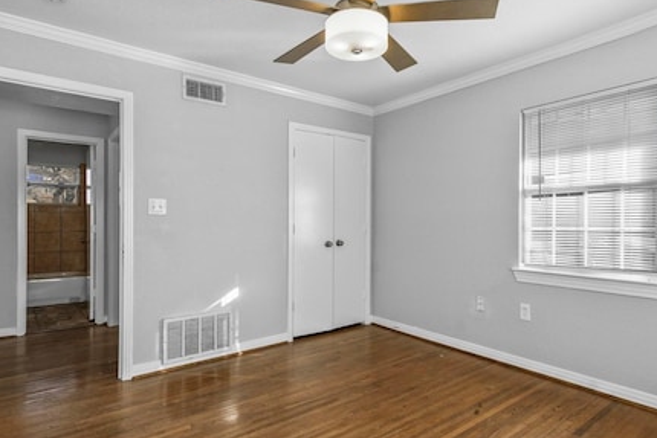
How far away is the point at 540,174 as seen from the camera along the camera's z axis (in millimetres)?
3269

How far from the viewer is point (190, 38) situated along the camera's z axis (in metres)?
3.17

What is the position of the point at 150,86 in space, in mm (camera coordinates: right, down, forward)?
(-1415, -1060, 3458)

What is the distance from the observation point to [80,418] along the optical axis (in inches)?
102

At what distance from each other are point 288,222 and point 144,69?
1.79 m

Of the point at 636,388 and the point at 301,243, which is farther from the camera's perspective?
the point at 301,243

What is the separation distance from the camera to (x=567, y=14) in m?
2.62

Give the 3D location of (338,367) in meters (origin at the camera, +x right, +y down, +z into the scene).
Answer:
(0.09, 1.25, 3.45)

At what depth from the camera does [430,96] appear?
417cm

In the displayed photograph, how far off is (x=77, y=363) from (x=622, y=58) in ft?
15.8

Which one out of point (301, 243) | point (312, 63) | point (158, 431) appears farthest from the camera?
point (301, 243)

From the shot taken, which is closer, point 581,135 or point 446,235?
point 581,135

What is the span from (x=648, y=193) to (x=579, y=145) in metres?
0.58

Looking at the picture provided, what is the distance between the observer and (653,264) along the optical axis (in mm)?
2600

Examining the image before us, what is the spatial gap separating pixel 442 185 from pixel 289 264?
67.6 inches

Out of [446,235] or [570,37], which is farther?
[446,235]

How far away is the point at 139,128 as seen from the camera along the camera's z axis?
3404 mm

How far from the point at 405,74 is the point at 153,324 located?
3027 millimetres

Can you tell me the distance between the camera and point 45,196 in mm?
6982

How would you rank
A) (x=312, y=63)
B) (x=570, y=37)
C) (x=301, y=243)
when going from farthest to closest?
(x=301, y=243) → (x=312, y=63) → (x=570, y=37)

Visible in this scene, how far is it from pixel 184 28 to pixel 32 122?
2750mm

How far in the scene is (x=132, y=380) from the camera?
3.24m

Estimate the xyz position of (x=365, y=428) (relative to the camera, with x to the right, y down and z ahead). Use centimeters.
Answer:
(23, 124, 241)
